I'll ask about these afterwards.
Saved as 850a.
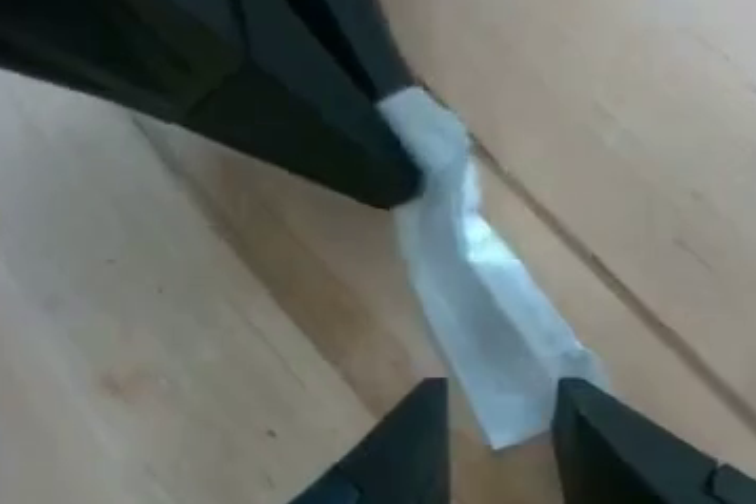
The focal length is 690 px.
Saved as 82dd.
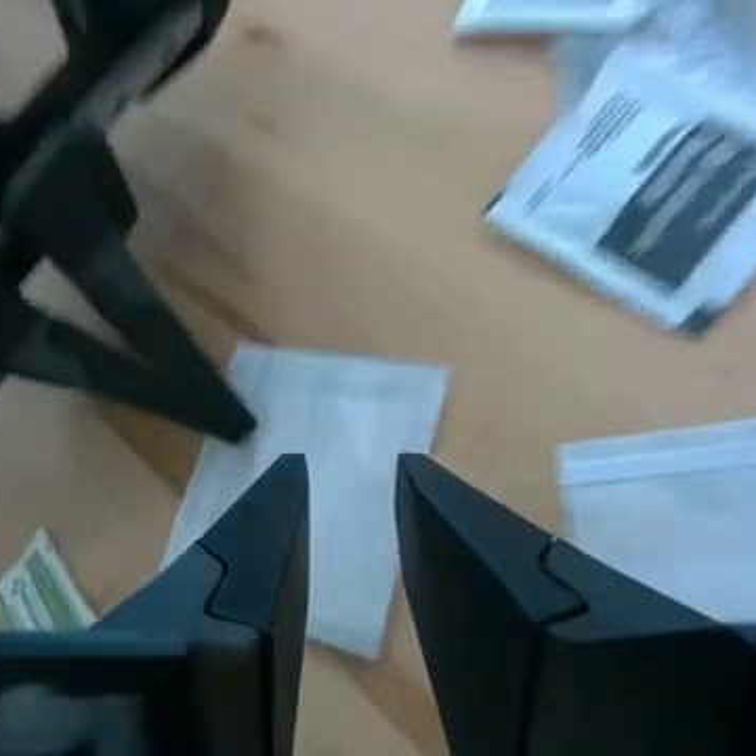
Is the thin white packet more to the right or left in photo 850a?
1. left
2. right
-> 2
